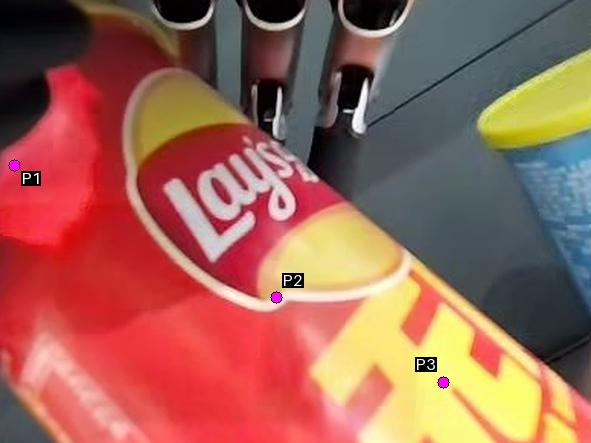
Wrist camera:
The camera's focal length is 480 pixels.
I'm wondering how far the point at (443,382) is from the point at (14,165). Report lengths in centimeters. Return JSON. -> {"value_cm": 8.1}
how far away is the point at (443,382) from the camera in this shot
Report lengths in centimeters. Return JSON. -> {"value_cm": 8.3}
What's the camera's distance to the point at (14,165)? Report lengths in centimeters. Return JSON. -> {"value_cm": 7.9}
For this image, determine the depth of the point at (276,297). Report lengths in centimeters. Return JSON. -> {"value_cm": 8.1}
